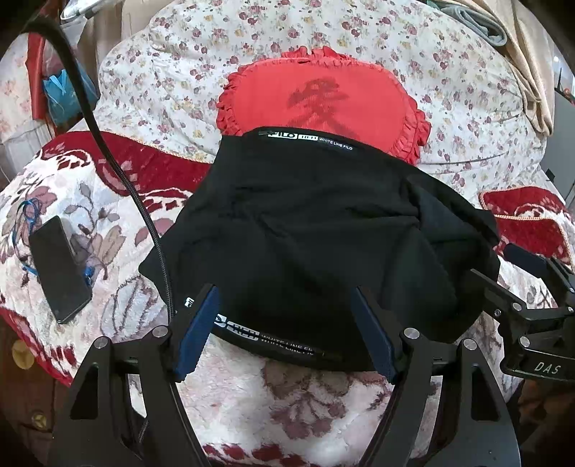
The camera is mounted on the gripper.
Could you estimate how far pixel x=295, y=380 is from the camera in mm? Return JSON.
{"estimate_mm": 169}
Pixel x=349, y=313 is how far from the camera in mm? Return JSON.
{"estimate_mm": 199}
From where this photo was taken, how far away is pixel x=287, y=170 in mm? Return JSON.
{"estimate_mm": 316}
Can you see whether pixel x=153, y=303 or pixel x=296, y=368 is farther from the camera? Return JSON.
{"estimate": "pixel x=153, y=303"}
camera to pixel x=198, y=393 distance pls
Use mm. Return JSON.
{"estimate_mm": 156}
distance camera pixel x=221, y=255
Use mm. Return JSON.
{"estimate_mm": 213}
